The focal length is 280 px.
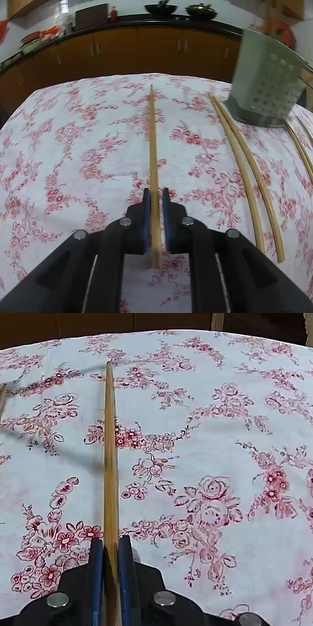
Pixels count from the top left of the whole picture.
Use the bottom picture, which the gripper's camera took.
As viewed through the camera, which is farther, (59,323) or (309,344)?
(59,323)

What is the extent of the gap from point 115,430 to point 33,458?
6.0 centimetres

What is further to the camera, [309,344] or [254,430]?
[309,344]

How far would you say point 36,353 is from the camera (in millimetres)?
269

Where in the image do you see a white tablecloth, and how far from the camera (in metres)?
[268, 418], 0.217 metres

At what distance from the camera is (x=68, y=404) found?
0.21 metres

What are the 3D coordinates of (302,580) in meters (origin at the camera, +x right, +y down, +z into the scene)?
(0.081, 0.057, 0.125)

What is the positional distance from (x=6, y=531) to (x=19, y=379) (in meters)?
0.17

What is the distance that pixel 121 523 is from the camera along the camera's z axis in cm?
14.1

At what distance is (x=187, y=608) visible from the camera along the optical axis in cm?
7.3

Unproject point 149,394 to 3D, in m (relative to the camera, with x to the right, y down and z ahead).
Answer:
(-0.004, -0.061, 0.223)

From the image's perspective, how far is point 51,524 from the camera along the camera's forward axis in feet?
0.44

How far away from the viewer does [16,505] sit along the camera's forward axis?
141 mm

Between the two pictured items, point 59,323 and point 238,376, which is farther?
point 59,323

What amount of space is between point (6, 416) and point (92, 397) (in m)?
0.07

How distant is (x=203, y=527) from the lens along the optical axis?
0.14 m

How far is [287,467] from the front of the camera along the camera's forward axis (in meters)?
0.18

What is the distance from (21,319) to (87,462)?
51.09 inches
